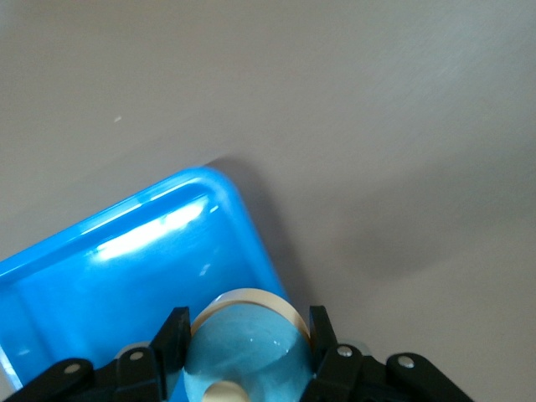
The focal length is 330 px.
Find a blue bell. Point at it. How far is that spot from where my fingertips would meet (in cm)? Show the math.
Where the fingertips would meet: pixel (248, 320), depth: about 16.4 cm
Blue bell: pixel (243, 352), depth: about 12.1 cm
Ahead = object depth - fingertip depth = 12.1 - 16.4 = -4.3 cm
Right of the fingertips: about 0.1 cm
Down from the fingertips: about -0.4 cm
Distance = sqrt(ahead^2 + right^2 + down^2) = sqrt((-4.3)^2 + 0.1^2 + (-0.4)^2) = 4.3 cm
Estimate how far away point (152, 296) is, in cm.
32.3
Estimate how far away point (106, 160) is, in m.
0.31
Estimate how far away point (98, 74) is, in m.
0.30
